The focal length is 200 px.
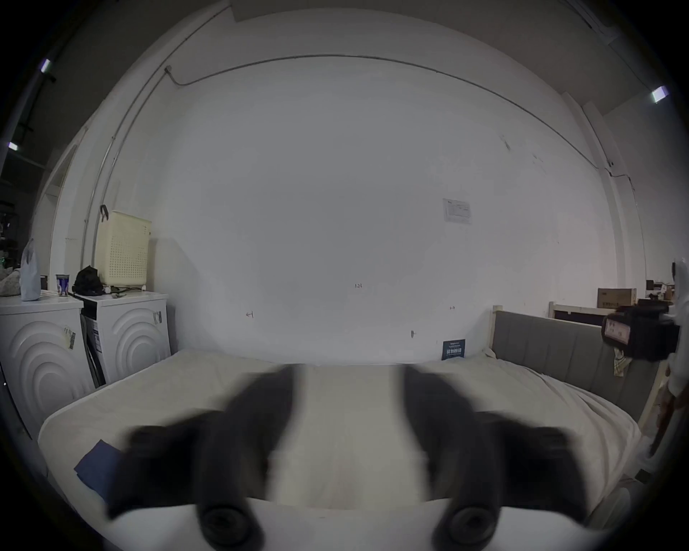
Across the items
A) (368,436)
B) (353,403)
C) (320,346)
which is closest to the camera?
(368,436)

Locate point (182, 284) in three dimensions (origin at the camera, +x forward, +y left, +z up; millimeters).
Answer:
(1120, 1112, -56)

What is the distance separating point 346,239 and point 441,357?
964 millimetres

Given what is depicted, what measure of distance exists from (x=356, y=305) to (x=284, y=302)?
419mm

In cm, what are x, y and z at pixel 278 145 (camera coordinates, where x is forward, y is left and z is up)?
(116.5, 45.2, 89.3)

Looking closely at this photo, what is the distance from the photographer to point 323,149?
117.6 cm

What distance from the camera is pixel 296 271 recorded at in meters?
1.15

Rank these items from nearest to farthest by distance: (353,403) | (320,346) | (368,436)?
(368,436) → (353,403) → (320,346)

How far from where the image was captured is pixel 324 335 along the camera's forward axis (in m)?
1.14

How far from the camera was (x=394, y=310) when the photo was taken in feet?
3.81

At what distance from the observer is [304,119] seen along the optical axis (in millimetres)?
1175

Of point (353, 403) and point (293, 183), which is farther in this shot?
point (293, 183)

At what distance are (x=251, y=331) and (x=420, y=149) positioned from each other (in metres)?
1.65

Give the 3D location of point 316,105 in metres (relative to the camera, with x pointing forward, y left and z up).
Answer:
(1.181, 0.213, 1.286)

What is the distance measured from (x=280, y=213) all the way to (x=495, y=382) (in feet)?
4.85

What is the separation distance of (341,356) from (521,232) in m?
1.67

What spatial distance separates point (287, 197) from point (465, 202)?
1.19m

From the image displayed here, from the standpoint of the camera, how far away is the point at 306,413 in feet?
1.96

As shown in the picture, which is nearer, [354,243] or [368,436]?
[368,436]

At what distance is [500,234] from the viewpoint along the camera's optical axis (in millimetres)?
1217

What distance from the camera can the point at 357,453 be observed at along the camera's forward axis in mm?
419

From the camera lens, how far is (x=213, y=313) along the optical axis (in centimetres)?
112.1
